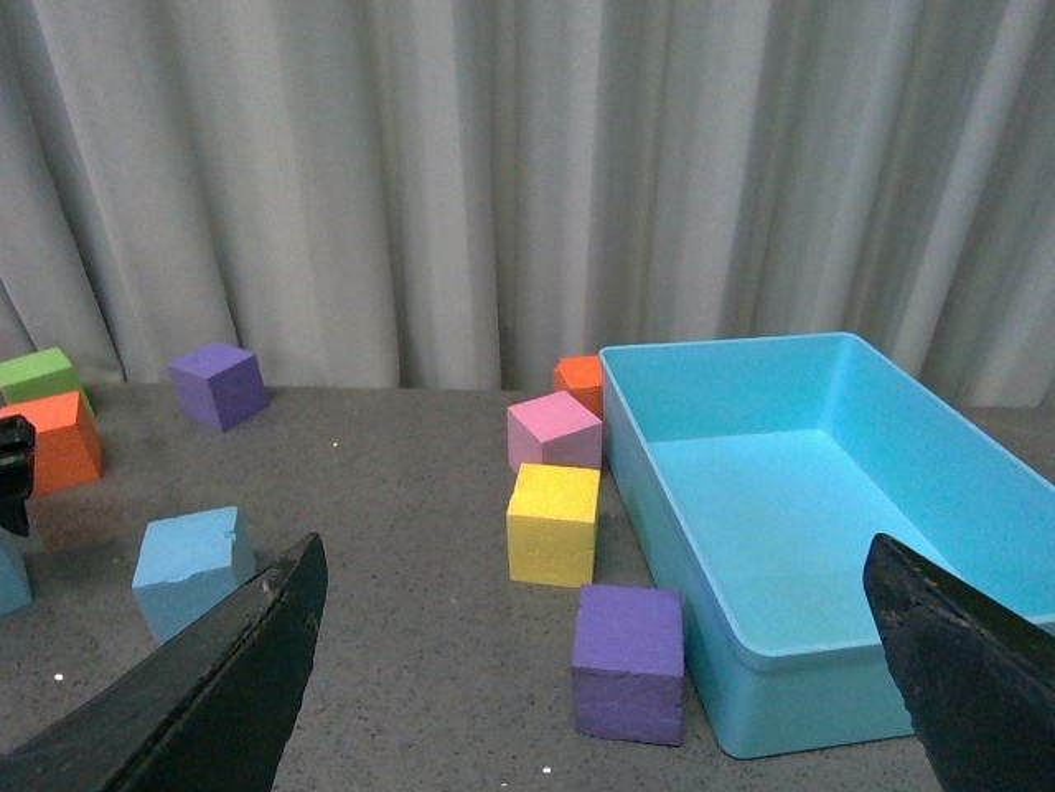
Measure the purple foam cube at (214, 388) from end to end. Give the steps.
Real size ≈ 8.0 cm
Edge pixels: (182, 403), (257, 370)
Size in the image = √((257 − 182)² + (403 − 370)²) = 82 px
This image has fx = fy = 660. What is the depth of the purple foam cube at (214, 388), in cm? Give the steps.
Distance = focal length × real size ÷ size in the image = 660 × 8.0 ÷ 82 = 64.4 cm
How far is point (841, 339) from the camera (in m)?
0.59
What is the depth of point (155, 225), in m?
0.61
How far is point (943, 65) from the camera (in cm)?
57.6
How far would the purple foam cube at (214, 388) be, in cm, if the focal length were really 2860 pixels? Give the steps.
Distance = focal length × real size ÷ size in the image = 2860 × 8.0 ÷ 82 = 279.0 cm
